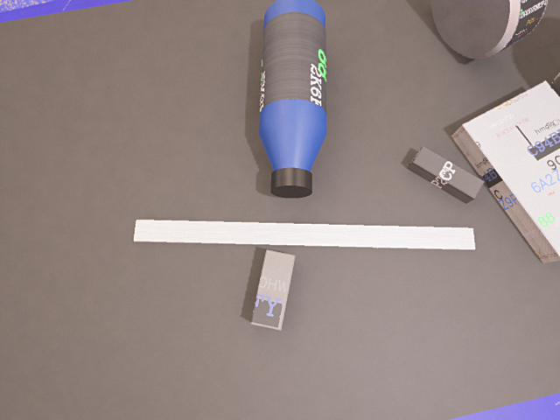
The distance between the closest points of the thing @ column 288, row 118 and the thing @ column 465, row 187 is 70mm.
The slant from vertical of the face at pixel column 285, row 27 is 73 degrees.
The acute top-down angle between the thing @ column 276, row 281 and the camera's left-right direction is 79 degrees.
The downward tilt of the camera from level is 75 degrees.
